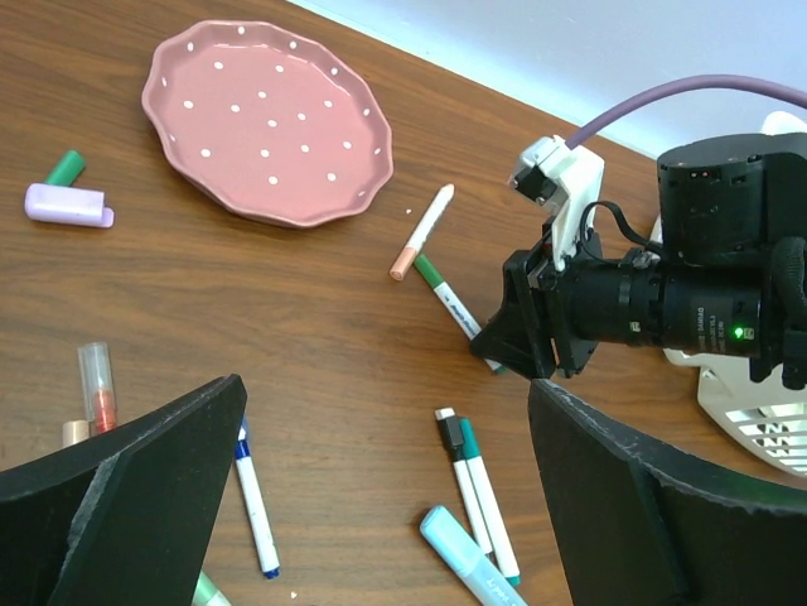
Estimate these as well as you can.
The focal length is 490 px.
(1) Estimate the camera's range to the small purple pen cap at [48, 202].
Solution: 0.294 m
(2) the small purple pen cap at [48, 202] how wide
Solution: 0.024 m
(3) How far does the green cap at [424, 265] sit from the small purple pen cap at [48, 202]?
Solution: 0.265 m
